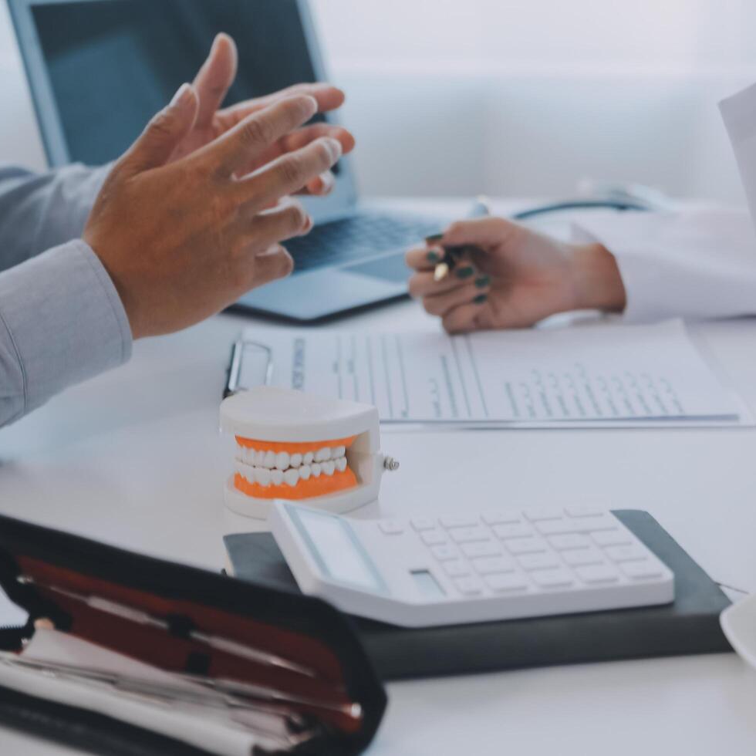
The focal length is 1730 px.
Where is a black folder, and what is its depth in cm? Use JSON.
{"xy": [531, 632], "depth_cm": 71.5}
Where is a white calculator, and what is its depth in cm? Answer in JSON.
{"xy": [472, 562], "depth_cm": 73.3}
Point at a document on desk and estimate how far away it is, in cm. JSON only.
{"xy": [507, 376], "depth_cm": 104.1}
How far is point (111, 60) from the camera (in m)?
1.303
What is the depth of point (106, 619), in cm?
69.7
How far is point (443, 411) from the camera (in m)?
0.979
